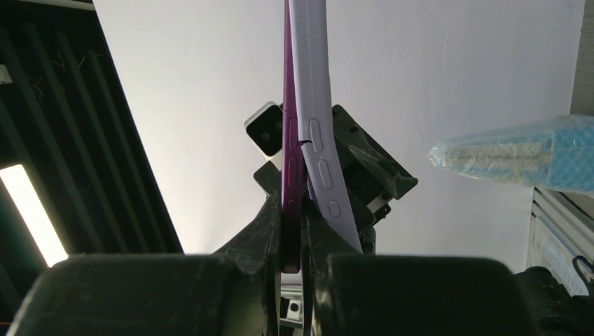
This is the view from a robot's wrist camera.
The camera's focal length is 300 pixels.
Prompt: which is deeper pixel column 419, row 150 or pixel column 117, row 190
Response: pixel column 117, row 190

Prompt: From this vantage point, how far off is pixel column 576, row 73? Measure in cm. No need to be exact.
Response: 46

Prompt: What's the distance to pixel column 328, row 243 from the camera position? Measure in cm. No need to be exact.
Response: 9

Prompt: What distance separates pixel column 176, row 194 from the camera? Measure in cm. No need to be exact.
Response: 86

